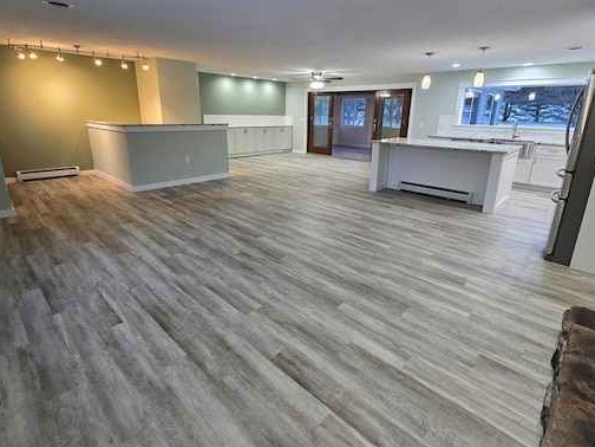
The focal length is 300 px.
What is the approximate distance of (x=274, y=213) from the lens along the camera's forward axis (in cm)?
427

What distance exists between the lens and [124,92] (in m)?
6.46

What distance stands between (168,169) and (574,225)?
18.9 ft

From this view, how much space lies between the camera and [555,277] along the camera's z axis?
2.70 metres

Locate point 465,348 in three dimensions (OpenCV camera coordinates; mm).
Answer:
(1027, 747, 1891)

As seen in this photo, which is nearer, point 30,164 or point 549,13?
point 549,13

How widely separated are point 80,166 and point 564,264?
8030 mm

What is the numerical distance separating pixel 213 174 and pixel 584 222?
5678 mm

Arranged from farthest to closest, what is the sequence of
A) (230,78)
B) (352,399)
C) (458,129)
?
1. (230,78)
2. (458,129)
3. (352,399)

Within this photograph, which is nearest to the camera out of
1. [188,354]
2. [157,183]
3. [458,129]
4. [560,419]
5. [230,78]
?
[560,419]

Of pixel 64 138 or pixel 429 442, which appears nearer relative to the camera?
pixel 429 442

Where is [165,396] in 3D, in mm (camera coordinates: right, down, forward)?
(-646, 843, 1602)

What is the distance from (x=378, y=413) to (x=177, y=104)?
21.4 ft

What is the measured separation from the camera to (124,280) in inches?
103

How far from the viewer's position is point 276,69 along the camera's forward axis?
6.90 m

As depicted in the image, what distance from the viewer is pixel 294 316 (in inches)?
85.5

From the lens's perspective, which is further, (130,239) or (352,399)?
(130,239)

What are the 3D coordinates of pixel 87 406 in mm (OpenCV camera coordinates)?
(-989, 853, 1553)

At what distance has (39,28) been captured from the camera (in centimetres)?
383

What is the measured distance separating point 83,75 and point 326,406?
23.7 ft

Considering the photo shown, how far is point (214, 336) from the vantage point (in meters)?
2.00

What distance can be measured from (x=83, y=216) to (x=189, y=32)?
274 cm

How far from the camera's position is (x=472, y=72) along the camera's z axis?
6241 millimetres
